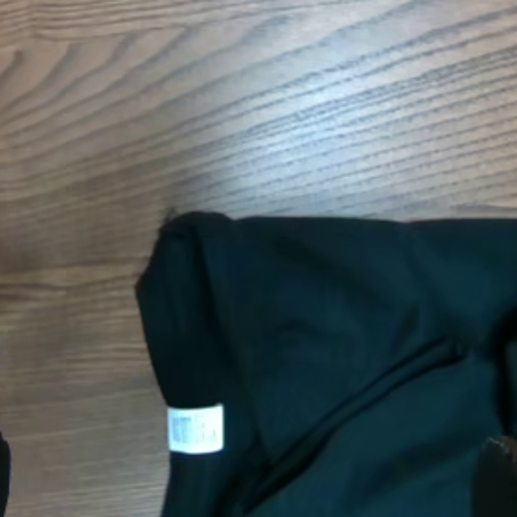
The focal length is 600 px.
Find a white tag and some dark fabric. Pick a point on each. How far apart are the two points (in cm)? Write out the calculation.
White tag: pixel (195, 425), depth ≈ 34.2 cm
Dark fabric: pixel (387, 343), depth ≈ 34.1 cm
Offset in the image plane ≈ 11.9 cm
Depth offset = 34.2 − 34.1 = 0.1 cm
Total distance = √(offset in the image plane² + depth offset²) = √(11.9² + 0.1²) = 11.9 cm
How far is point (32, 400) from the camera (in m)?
0.352
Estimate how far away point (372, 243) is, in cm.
33.6
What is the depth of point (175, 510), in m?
0.353
